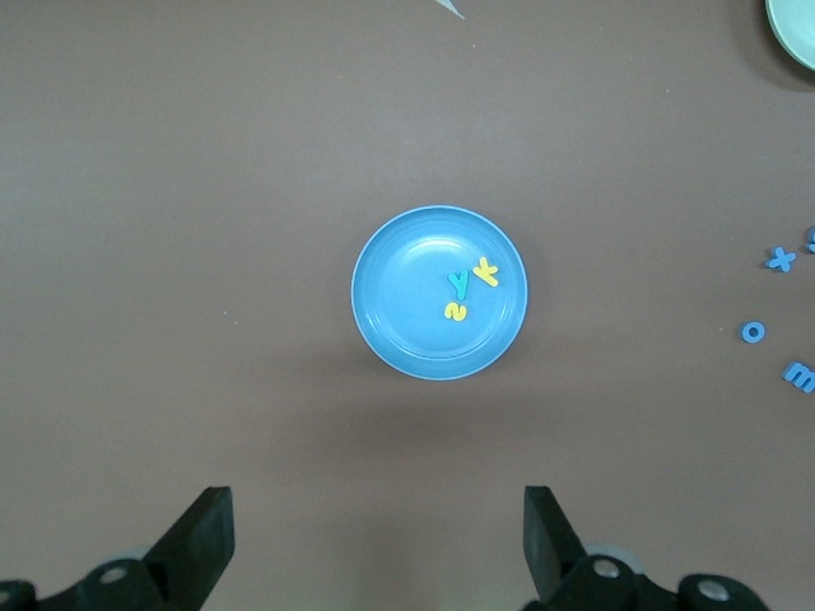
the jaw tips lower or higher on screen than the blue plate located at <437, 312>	Lower.
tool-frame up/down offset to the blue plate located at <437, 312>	Up by 2.5 centimetres.
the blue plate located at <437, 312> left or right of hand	Right.
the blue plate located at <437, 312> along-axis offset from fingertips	41.3 centimetres.
